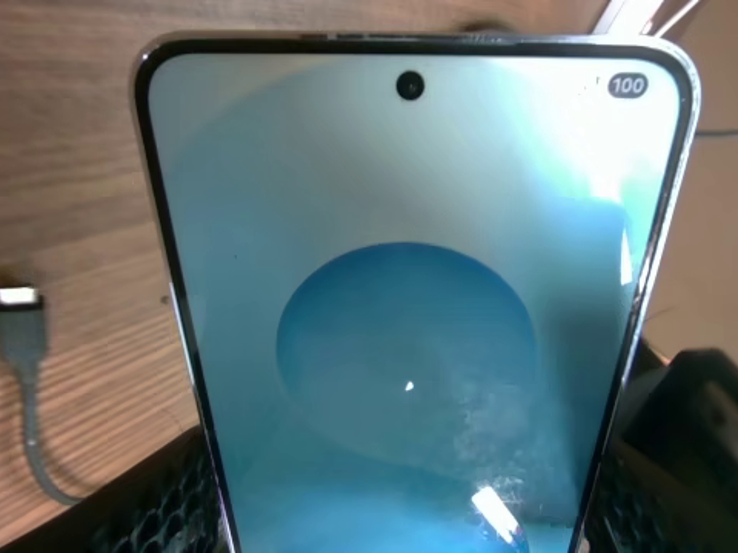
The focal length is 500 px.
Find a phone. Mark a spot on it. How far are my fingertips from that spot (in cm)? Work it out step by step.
Where the fingertips would meet: pixel (398, 454), depth ≈ 9.5 cm
Phone: pixel (414, 185), depth ≈ 6.5 cm
Forward = object depth - fingertip depth = 6.5 - 9.5 = -3.0 cm
Right of the fingertips ≈ 0.2 cm
Down from the fingertips ≈ -4.6 cm
Distance = sqrt(forward^2 + right^2 + down^2) = sqrt((-3.0)^2 + 0.2^2 + (-4.6)^2) = 5.5 cm
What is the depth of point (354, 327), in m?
0.073
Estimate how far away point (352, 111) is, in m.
0.061
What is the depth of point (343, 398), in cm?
7.8
